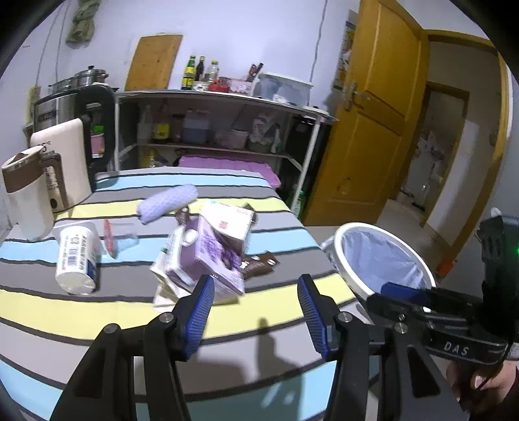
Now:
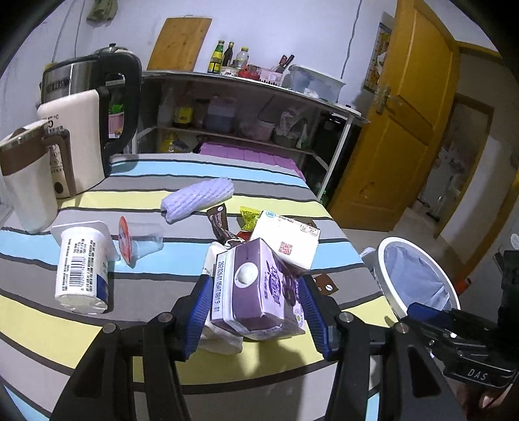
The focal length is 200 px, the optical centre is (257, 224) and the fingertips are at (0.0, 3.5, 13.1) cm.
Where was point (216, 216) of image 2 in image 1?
[181, 215]
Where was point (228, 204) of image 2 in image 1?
[192, 206]
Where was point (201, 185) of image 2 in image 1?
[168, 191]
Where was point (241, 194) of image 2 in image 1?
[205, 197]
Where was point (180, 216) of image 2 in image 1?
[152, 218]
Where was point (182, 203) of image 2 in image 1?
[153, 207]
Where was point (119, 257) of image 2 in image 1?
[105, 252]
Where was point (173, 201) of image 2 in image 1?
[146, 206]
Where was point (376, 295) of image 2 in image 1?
[328, 273]
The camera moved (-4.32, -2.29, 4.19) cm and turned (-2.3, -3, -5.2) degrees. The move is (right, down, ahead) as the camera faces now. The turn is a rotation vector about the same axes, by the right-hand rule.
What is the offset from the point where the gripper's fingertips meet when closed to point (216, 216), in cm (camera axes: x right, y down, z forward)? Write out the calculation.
Match in image 1: (181, 215)
Lens distortion: too large to triangulate
Depth by eye ~ 23.0 cm
Right of the camera = (x - centre x) * depth / focal length = (216 - 257) * 23.0 / 200 = -4.7 cm
Down from the camera = (y - centre y) * depth / focal length = (216 - 224) * 23.0 / 200 = -0.9 cm
From the fingertips = (right, down, depth) - fingertips = (-4.7, -0.9, 23.0) - (0.0, 3.5, 13.1) = (-4.7, -4.4, 9.9) cm
Is that point where the fingertips would close? no
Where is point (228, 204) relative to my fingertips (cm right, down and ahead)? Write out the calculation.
Match in image 1: (192, 206)
Lens distortion: too large to triangulate
Depth by eye ~ 27.2 cm
Right of the camera = (x - centre x) * depth / focal length = (228 - 257) * 27.2 / 200 = -3.9 cm
Down from the camera = (y - centre y) * depth / focal length = (204 - 224) * 27.2 / 200 = -2.7 cm
From the fingertips = (right, down, depth) - fingertips = (-3.9, -2.7, 27.2) - (0.0, 3.5, 13.1) = (-3.9, -6.2, 14.1) cm
Is that point where the fingertips would close? no
